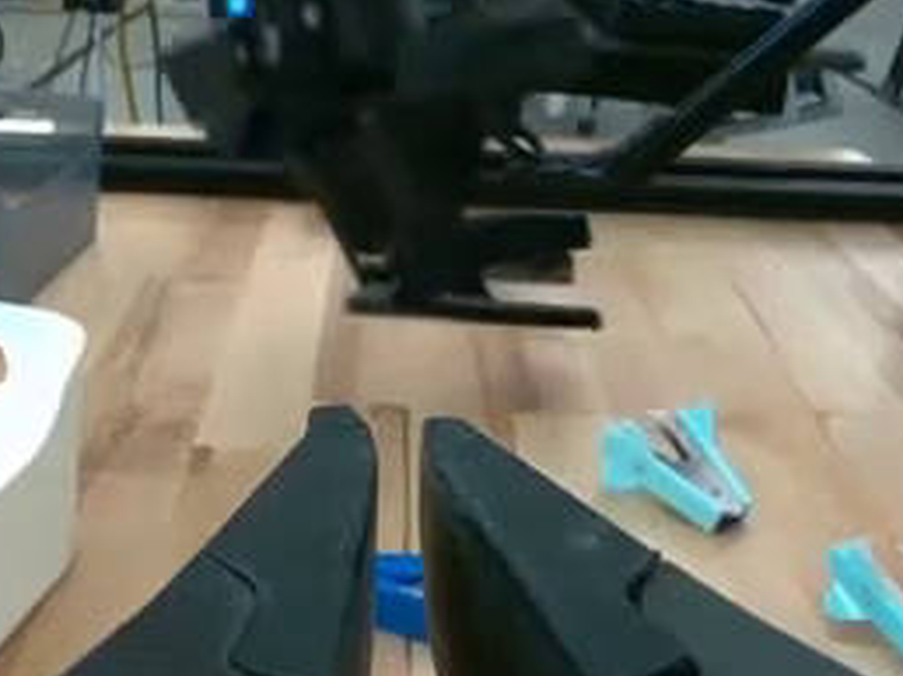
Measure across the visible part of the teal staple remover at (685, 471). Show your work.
Physical span ≈ 4.9 cm
Opposite edges: (607, 488), (731, 462)
Span in the image = √((731 - 607)² + (488 - 462)²) = 127 px
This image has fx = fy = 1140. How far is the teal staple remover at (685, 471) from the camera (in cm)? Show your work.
Distance from the camera = focal length × physical span / span in the image = 1140 × 4.9 / 127 = 44.0 cm
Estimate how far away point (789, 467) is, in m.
0.462
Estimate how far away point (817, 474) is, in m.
0.456
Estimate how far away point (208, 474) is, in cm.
45.2
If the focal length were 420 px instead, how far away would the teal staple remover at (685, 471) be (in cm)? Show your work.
Distance from the camera = focal length × physical span / span in the image = 420 × 4.9 / 127 = 16.2 cm
